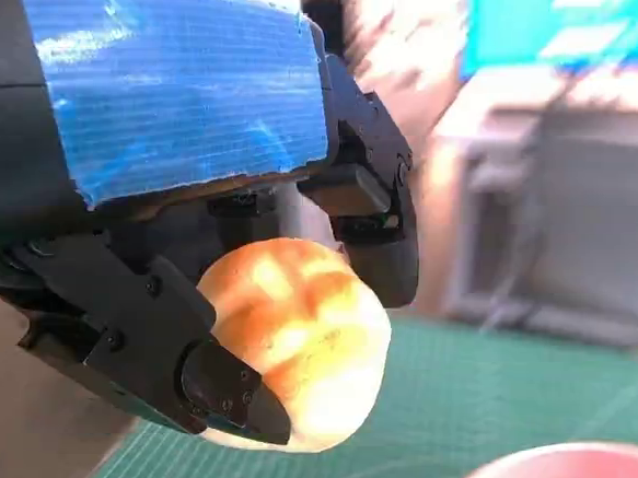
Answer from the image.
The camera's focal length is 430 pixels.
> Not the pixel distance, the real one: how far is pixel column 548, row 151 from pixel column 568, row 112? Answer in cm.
Roughly 12.1 cm.
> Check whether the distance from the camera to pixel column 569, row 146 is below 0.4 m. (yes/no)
no
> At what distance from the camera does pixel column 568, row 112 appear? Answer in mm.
920 mm.
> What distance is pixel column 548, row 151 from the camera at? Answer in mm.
The depth is 879 mm.
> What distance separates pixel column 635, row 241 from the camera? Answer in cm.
Somewhere near 87.3 cm.
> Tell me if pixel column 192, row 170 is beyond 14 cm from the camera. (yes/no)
no
